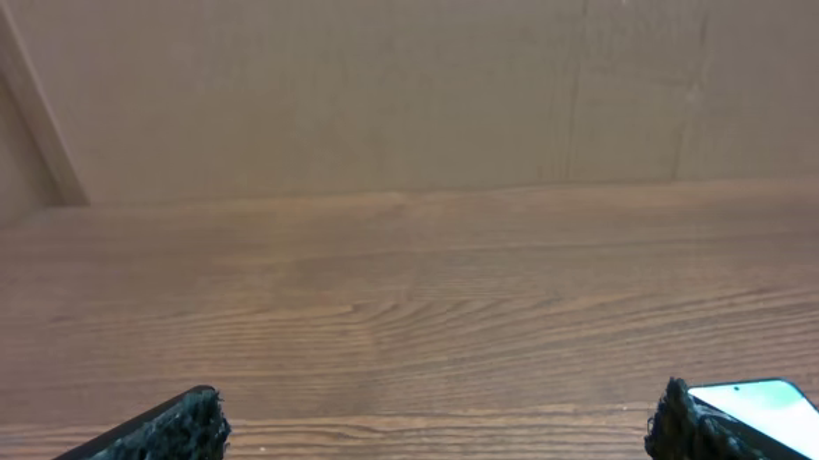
[request] To center the phone near (768, 411) on the gripper's axis, what sideways and vertical motion is required?
[reply] 19.5 centimetres right and 13.5 centimetres down to line up with the phone near (768, 411).
[request] What's the forward offset of the phone near (768, 411) from the fingertips along the tool axis?
[reply] Roughly 13.2 centimetres ahead of the tips.
